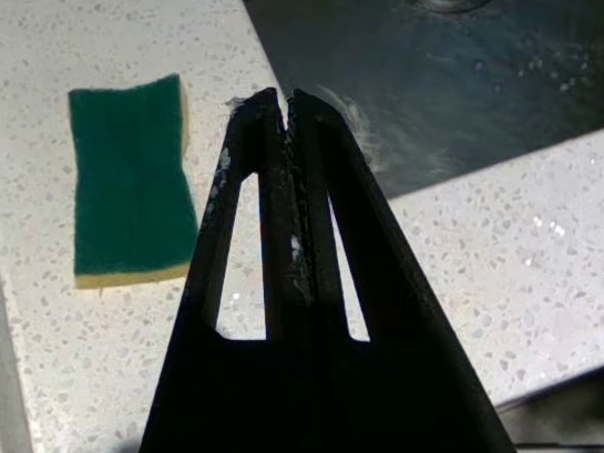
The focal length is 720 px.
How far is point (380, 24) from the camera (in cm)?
67.1
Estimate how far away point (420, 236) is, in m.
0.332
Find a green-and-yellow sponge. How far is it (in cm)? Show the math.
Location: (130, 178)
Edge pixels: (76, 187), (186, 177)
Size in the image = √((186 - 76)² + (187 - 177)²) = 110 px
True size ≈ 5.3 cm
Distance from the camera = focal length · true size / size in the image = 720 · 5.3 / 110 = 34.7 cm
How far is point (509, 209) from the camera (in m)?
0.339
